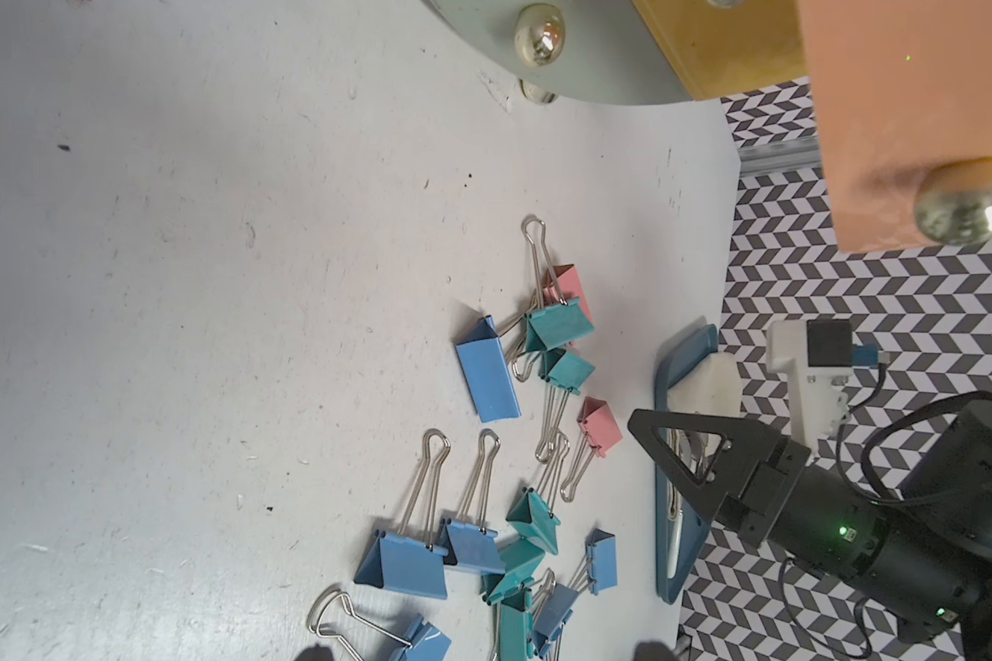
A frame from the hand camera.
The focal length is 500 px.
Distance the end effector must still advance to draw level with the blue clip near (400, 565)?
around 12.2 cm
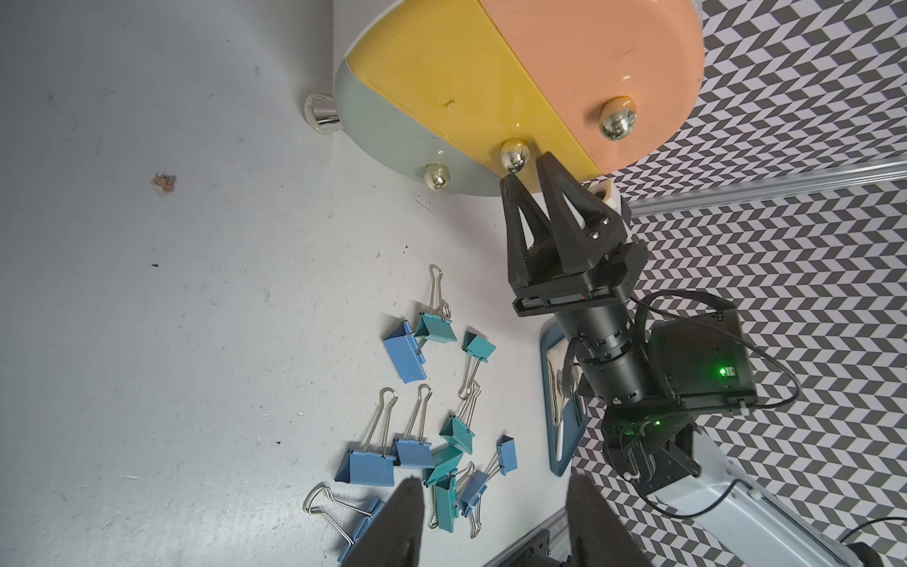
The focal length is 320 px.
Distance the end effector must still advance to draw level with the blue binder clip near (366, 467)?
around 12.8 cm
